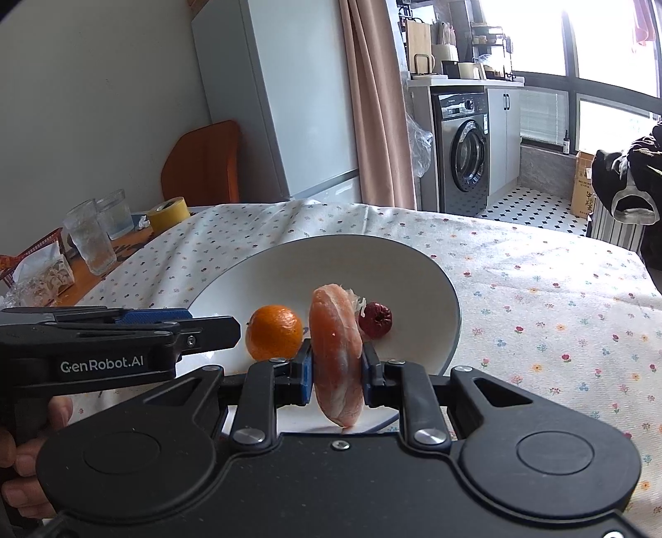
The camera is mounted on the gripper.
How far does point (144, 75) lie from the point of view of this shot? 0.902 meters.
Estimate the distance between the camera and point (556, 123). 1.825 meters.
distance camera point (273, 91) 0.820 meters.
What's the camera's distance to point (218, 223)? 0.490 meters.
How far do you reckon point (556, 123) is from point (434, 421)? 2.765 meters.
Is the distance from the camera to point (475, 47) greater than the distance to point (434, 421)? True or false? True.
If I'm looking through this camera, how far away is point (579, 378)? 0.154 meters.
